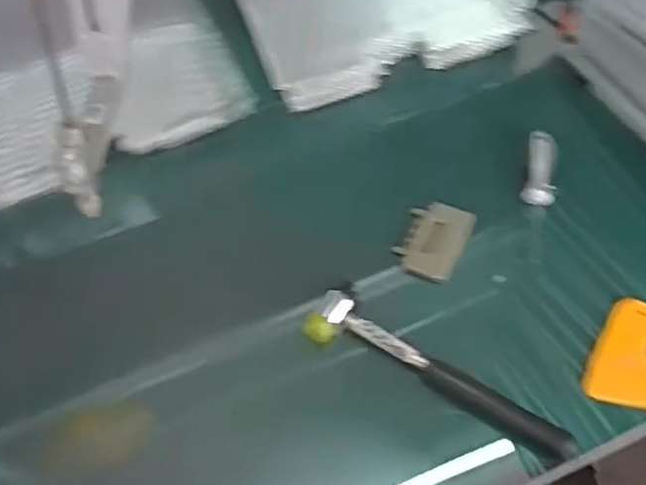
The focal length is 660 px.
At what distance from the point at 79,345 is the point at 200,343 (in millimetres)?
219

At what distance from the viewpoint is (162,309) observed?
122.9cm

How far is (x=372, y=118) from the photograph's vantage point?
3.965 feet

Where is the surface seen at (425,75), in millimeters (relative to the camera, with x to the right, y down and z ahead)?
(184, -299, 1185)

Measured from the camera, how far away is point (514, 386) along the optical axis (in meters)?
1.198

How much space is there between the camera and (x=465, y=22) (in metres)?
0.755

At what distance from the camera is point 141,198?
44.73 inches

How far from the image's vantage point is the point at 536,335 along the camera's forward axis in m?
1.170

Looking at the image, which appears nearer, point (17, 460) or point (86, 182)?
point (86, 182)

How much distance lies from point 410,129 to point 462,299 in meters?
0.333

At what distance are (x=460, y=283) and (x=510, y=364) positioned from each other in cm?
17.3

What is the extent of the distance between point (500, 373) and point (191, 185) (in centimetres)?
65.3

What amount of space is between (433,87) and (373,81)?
452 millimetres

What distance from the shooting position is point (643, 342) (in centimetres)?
58.2

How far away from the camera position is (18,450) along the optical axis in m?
1.108

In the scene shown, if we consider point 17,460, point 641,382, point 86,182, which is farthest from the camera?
point 17,460

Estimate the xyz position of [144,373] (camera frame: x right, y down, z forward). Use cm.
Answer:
(-32.4, 23.7, 119.4)

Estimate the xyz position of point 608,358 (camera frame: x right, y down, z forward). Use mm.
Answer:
(249, 101, 576)

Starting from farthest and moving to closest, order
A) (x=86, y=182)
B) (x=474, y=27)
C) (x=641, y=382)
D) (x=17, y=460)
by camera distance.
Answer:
(x=17, y=460)
(x=474, y=27)
(x=641, y=382)
(x=86, y=182)

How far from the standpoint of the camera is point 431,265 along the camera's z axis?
2.097ft

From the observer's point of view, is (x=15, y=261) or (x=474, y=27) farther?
(x=15, y=261)

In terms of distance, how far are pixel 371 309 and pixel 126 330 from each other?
47.2 centimetres

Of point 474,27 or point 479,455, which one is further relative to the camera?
point 479,455
